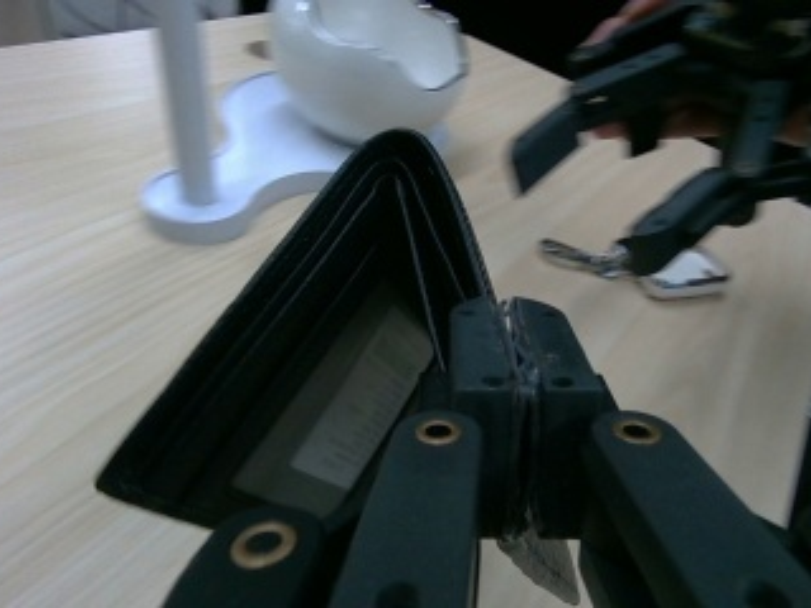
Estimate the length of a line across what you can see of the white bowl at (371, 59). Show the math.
Physical size ~ 12.8 cm
Opposite edges: (277, 72), (465, 72)
Size in pixels = 465 - 277 = 188 px
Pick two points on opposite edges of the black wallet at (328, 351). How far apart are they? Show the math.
Physical size ~ 9.8 cm
Opposite edges: (193, 524), (456, 189)
Size in pixels = sqrt((456 - 193)**2 + (524 - 189)**2) = 426 px
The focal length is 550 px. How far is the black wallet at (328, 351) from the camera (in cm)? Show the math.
Depth = focal length * physical size / size in pixels = 550 * 9.8 / 426 = 12.7 cm
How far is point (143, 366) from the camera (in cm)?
24.0
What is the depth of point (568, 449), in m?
0.08
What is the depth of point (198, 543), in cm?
19.3
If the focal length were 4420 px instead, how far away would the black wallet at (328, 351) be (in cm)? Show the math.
Depth = focal length * physical size / size in pixels = 4420 * 9.8 / 426 = 101.7 cm
